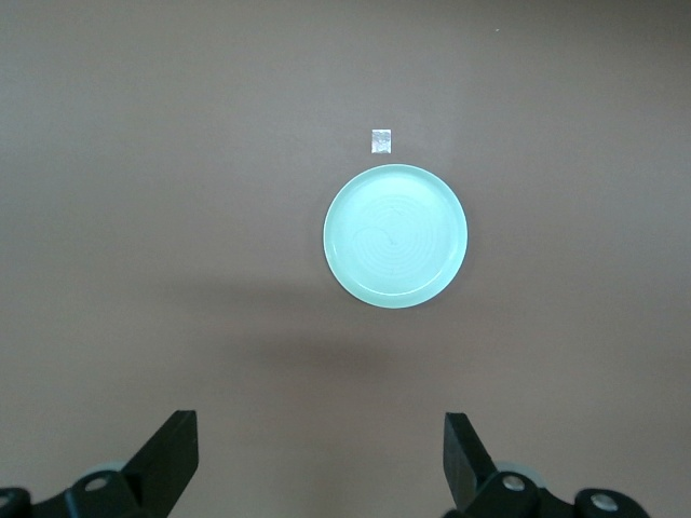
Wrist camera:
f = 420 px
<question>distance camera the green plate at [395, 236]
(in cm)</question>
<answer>Roughly 54.1 centimeters.</answer>
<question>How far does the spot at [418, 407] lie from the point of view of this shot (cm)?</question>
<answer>Roughly 57.7 centimeters.</answer>
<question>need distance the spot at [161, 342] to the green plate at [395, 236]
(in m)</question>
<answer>Roughly 0.340 meters.</answer>
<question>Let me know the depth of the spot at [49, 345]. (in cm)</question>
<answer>Roughly 55.1 centimeters.</answer>
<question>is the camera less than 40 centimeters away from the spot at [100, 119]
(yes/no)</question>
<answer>No.</answer>
